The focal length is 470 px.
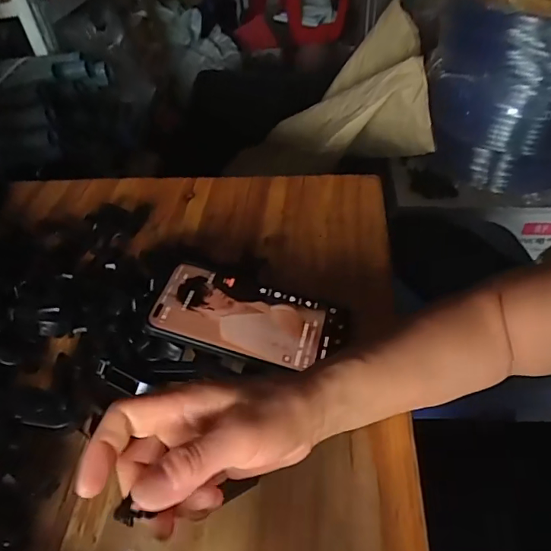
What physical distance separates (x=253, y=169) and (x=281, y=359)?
77.8 cm

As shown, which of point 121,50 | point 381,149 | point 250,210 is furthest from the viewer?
point 121,50

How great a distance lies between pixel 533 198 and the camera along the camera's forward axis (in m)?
0.891

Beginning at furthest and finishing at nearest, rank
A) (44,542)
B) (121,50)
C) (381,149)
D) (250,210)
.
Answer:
(121,50), (381,149), (250,210), (44,542)

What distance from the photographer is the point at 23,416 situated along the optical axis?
356 mm

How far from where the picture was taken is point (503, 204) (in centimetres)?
88.9

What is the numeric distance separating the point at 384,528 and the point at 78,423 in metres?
0.228

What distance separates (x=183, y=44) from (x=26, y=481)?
4.928 feet

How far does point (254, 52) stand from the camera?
2.253m

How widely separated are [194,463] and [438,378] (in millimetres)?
186

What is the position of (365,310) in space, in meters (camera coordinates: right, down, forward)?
(0.078, 0.030, 0.415)

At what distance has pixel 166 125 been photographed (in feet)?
4.276

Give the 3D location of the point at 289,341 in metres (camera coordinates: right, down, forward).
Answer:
(0.011, 0.053, 0.381)

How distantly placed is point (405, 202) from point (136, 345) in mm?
653

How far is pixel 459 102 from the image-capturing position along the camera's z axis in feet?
2.705

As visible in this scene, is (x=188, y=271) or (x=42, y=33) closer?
(x=188, y=271)

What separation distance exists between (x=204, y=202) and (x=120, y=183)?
11.4cm

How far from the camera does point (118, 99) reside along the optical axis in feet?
3.444

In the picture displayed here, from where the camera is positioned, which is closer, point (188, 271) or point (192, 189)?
point (188, 271)

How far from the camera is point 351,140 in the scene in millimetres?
868

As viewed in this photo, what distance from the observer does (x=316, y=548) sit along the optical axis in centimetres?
30.0

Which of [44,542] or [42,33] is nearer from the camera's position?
[44,542]

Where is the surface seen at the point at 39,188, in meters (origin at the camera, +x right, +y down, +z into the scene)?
(-0.307, -0.113, 0.587)
